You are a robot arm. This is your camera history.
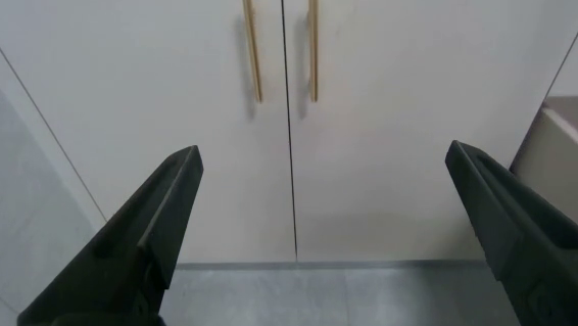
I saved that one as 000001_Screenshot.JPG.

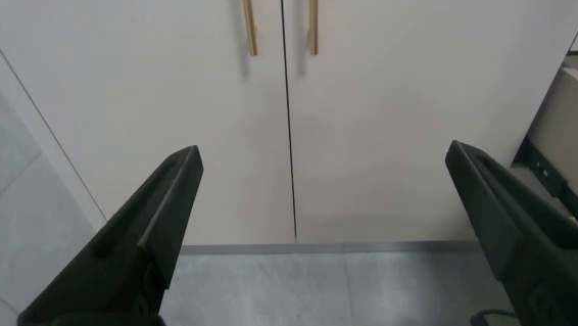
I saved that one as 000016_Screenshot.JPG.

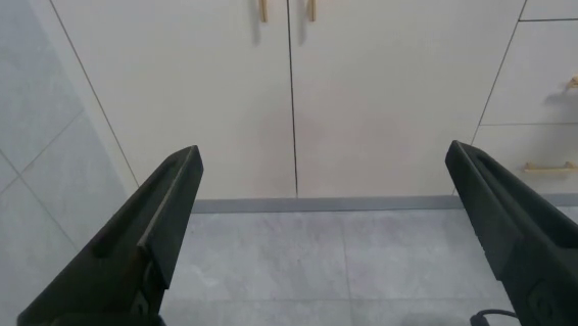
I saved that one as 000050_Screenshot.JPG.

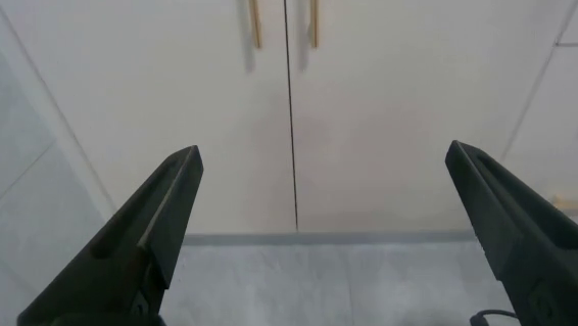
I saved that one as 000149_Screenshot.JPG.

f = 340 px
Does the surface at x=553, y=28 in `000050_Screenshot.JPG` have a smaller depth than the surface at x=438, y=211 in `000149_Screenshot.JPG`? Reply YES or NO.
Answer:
YES
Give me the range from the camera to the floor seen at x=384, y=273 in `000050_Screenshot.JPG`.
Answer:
84.9 centimetres
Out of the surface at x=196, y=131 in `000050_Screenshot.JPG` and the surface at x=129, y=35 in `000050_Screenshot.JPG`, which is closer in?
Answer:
the surface at x=129, y=35 in `000050_Screenshot.JPG`
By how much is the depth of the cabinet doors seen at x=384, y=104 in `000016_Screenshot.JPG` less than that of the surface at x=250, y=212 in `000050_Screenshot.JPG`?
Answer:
49.2 centimetres
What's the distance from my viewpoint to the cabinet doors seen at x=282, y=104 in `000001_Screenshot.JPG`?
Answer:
53.0 centimetres
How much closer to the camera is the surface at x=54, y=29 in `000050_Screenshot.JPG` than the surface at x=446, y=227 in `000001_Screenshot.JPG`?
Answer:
13.4 centimetres
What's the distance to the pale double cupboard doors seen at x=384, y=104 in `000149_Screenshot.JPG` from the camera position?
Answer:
57.4 centimetres
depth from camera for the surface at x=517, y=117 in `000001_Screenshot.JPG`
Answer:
54.0 centimetres
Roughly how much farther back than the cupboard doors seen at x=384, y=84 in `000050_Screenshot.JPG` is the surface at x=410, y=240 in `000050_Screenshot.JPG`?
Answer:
24.1 centimetres
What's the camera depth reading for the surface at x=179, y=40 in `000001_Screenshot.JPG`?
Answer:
46.2 centimetres
